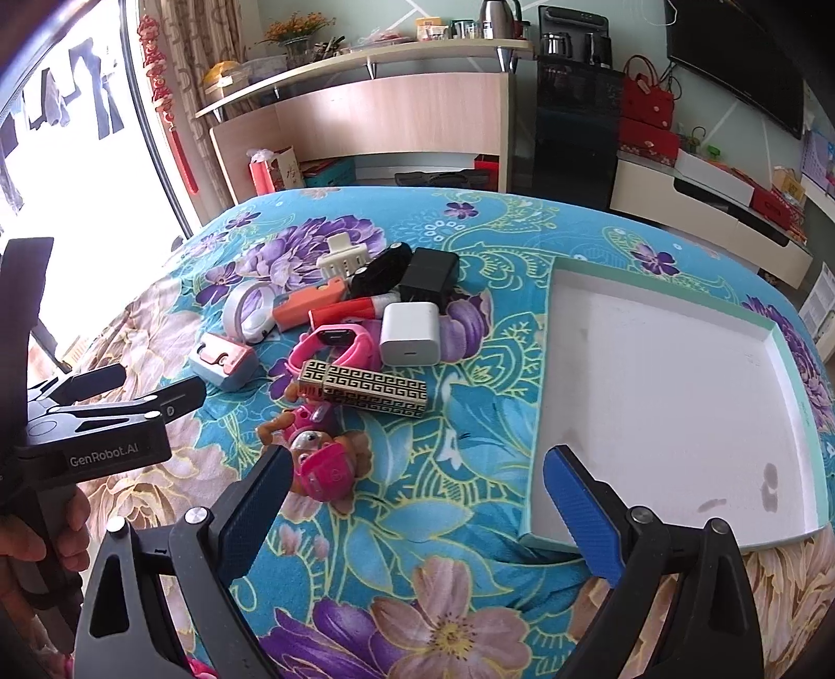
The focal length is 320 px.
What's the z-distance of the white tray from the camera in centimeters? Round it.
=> Roughly 18 cm from the viewpoint.
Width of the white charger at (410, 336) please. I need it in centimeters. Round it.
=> It measures about 4 cm.
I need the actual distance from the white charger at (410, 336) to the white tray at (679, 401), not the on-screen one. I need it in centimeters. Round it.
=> About 21 cm.
